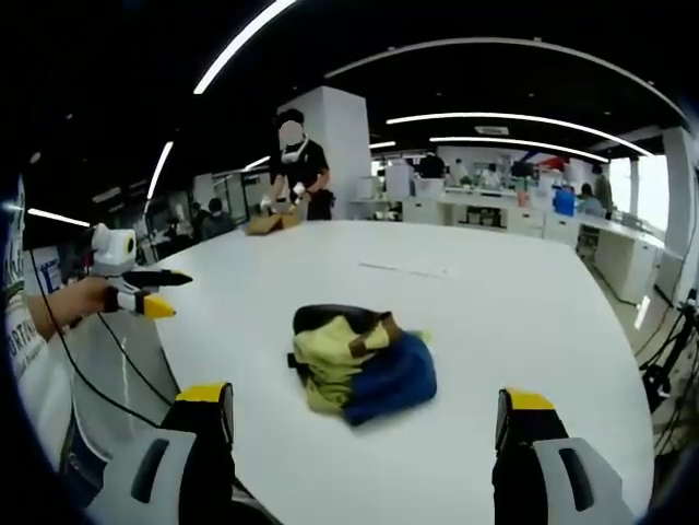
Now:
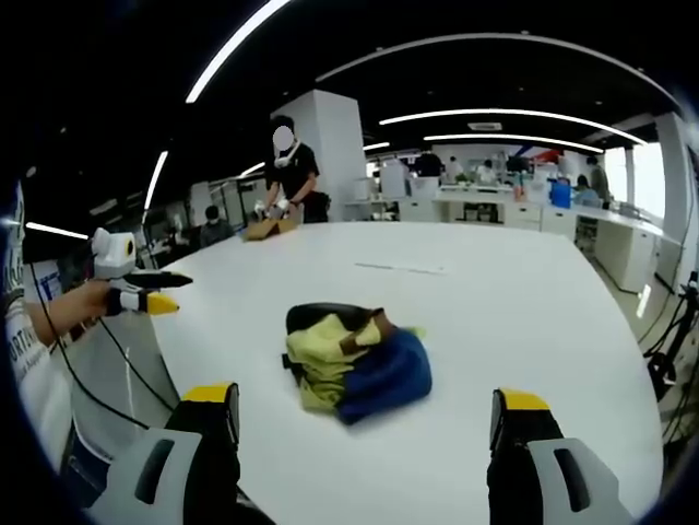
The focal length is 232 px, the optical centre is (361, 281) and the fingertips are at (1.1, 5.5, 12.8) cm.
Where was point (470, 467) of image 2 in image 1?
[472, 469]
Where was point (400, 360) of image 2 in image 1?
[406, 363]
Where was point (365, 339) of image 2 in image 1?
[373, 343]
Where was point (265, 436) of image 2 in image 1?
[271, 436]
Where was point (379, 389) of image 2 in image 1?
[385, 392]
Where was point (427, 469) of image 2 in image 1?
[431, 470]
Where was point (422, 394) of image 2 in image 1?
[427, 397]
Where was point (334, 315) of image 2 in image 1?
[342, 317]
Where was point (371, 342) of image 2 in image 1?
[380, 346]
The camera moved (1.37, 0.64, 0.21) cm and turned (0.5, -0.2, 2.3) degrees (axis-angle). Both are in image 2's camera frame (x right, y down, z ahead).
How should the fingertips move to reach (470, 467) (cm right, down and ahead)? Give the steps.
Same point in image 1: (472, 469)
Lens distortion: too large to triangulate
Estimated depth ≈ 14.9 cm
Right of the camera ≈ 10.4 cm
Down from the camera ≈ 17.7 cm
From the fingertips = (right, down, depth) - fingertips = (10.4, 17.7, 14.9) - (1.1, 5.5, 12.8) = (9.3, 12.2, 2.1) cm
Is that point where the fingertips would close? no
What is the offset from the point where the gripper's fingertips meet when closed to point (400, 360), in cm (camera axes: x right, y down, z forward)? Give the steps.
Same point in image 1: (406, 363)
Lens distortion: too large to triangulate
Estimated depth ≈ 25.7 cm
Right of the camera ≈ 4.6 cm
Down from the camera ≈ 9.2 cm
From the fingertips = (right, down, depth) - fingertips = (4.6, 9.2, 25.7) - (1.1, 5.5, 12.8) = (3.5, 3.7, 12.9) cm
Is that point where the fingertips would close? no
